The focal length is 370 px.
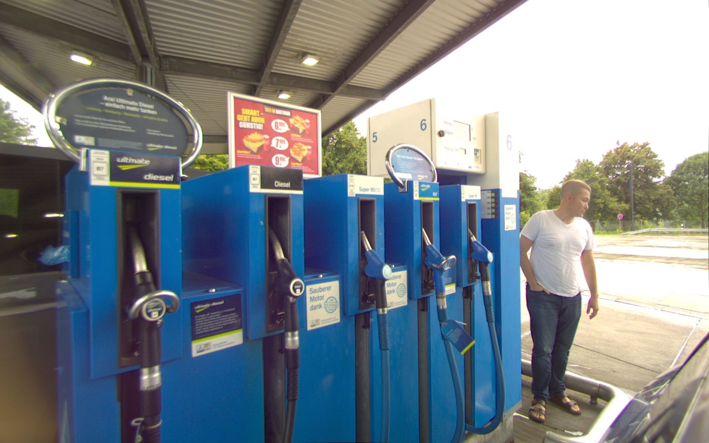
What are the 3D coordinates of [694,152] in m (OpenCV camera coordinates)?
(47.58, -8.59, 50.63)

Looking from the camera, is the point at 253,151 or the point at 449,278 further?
the point at 449,278

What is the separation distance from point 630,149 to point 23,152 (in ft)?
203

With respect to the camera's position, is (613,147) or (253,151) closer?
(253,151)

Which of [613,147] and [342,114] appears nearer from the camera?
[342,114]

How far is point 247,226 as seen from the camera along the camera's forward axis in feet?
6.25

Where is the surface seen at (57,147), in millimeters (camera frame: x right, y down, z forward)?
(-1572, -362, 1971)

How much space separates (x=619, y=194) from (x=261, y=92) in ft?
196

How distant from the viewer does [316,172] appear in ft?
5.43

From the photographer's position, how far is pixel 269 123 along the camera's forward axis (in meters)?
1.34

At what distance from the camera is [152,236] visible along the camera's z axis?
1432 millimetres

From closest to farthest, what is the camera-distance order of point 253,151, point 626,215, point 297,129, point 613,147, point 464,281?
point 253,151
point 297,129
point 464,281
point 626,215
point 613,147

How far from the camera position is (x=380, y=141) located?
221 centimetres

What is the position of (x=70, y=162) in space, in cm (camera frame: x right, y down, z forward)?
(-145, -28, 191)

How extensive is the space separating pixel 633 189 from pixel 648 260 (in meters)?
44.5

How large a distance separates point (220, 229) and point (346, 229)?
0.78 m

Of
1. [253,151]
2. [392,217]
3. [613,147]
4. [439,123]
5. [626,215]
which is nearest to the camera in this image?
[253,151]

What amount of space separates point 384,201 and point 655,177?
214 ft

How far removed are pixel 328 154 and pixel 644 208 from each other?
198 feet

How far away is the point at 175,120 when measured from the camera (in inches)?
41.9

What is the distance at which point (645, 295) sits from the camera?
7.20m

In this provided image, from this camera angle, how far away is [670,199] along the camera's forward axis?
155 ft

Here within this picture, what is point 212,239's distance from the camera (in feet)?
7.33
